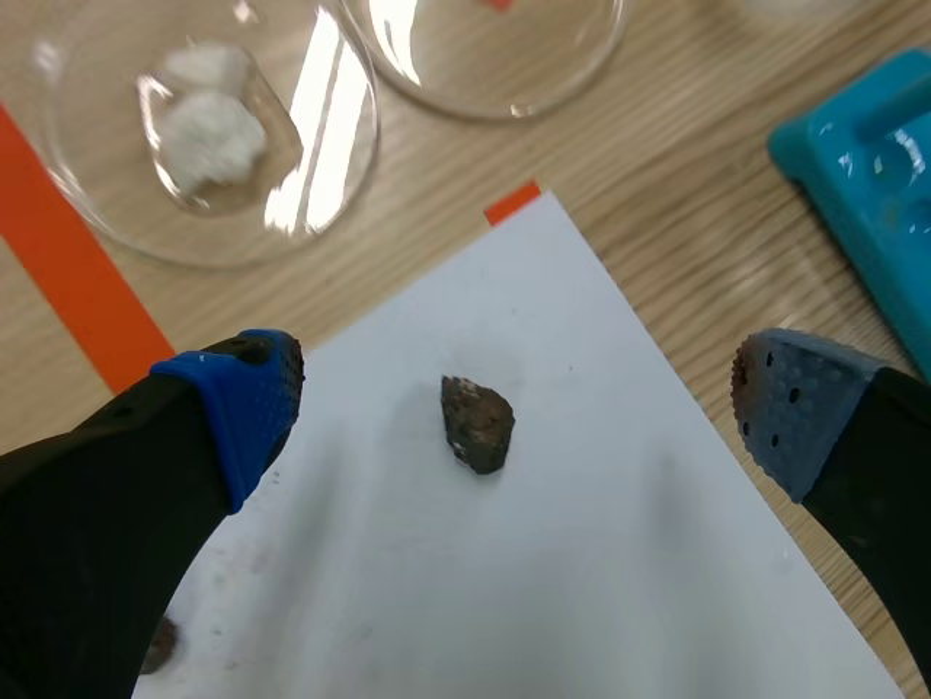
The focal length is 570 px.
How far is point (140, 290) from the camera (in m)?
0.160
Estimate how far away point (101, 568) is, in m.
0.068
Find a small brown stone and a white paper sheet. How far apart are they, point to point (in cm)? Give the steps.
Small brown stone: at (479, 423), depth ≈ 14.9 cm
White paper sheet: at (582, 584), depth ≈ 16.9 cm
Offset in the image plane ≈ 5.9 cm
Depth offset = 16.9 - 14.9 = 2.0 cm
Distance = √(offset in the image plane² + depth offset²) = √(5.9² + 2.0²) = 6.2 cm
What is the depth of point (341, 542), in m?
0.161
